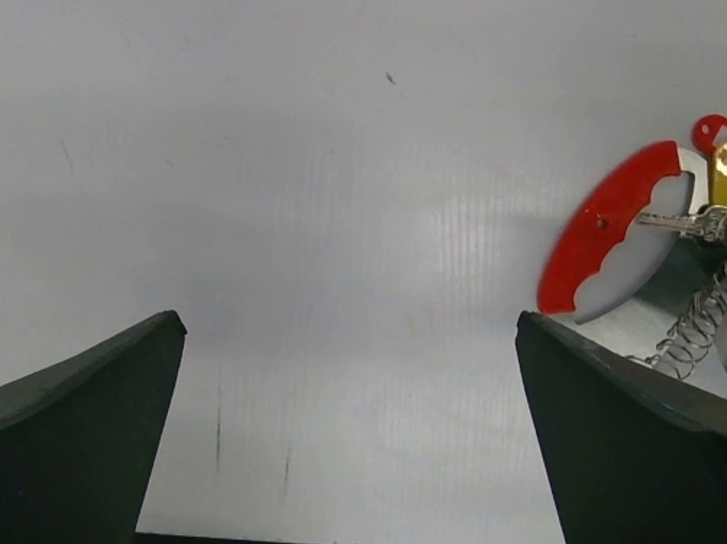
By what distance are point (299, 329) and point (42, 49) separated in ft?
0.675

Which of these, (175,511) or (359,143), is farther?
(175,511)

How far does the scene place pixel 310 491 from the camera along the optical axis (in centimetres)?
33.1

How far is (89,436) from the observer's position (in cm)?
9.8

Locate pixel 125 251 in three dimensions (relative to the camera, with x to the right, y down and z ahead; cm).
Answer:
(-13.2, -1.2, 31.2)

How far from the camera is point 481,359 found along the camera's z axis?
323mm

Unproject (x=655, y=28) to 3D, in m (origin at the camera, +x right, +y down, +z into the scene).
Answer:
(0.157, -0.131, 0.302)

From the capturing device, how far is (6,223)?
31.0 centimetres

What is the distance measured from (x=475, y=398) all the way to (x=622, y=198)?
0.136 meters

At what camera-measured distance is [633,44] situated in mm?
303

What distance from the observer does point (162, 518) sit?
332 mm

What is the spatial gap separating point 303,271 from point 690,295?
0.712 ft

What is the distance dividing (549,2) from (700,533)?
293 mm

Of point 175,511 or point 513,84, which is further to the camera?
point 175,511

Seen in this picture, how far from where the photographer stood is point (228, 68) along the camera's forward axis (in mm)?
301

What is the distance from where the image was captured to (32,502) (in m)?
0.081

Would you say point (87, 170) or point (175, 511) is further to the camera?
point (175, 511)

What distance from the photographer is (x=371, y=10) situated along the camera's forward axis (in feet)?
0.979

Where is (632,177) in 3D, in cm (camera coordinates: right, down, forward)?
(14.5, -5.1, 30.6)

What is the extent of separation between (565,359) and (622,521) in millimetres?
32

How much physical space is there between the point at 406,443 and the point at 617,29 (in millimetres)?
256
